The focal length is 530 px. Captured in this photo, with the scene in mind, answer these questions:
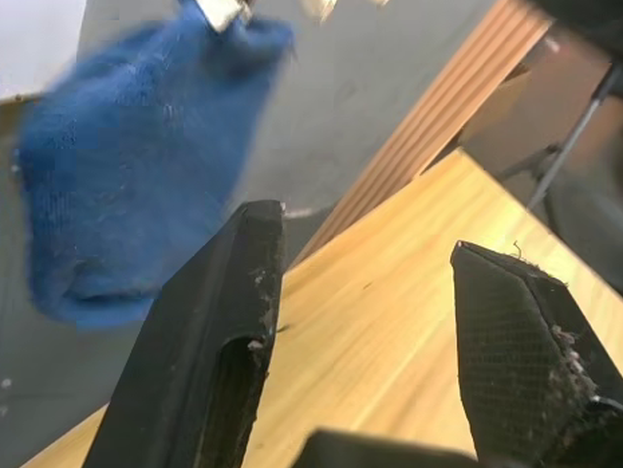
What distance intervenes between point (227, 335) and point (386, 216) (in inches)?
16.52

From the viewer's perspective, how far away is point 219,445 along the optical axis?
0.067 m

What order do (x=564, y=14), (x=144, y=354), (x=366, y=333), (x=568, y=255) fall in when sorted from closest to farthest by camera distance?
1. (x=144, y=354)
2. (x=564, y=14)
3. (x=366, y=333)
4. (x=568, y=255)

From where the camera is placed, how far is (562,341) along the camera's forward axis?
6.8 cm

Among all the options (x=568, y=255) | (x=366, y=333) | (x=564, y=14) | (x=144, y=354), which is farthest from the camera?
(x=568, y=255)

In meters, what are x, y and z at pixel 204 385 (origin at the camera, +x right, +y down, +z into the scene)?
(-0.012, 0.017, 0.060)

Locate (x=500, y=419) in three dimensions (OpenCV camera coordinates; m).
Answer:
(0.027, 0.027, 0.076)

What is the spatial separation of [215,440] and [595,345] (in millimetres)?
53

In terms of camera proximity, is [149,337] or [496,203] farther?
[496,203]

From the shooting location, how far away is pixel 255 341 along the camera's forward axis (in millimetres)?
65

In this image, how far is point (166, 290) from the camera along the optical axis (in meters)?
0.075

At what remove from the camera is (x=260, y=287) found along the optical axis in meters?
0.072

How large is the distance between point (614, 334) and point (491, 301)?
17.50 inches

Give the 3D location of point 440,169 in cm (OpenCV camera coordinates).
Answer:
(13.9, -6.9, 56.3)

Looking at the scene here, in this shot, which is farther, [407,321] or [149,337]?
[407,321]

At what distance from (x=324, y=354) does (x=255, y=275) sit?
0.292 metres

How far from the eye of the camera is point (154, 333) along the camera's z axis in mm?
67

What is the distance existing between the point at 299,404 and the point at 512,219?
31.8 cm

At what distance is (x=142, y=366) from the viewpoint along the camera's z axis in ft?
0.207

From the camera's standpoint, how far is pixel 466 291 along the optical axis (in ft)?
0.311

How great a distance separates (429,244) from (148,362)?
417mm

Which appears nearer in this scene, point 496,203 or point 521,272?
point 521,272

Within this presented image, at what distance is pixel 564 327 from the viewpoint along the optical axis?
7.2 cm
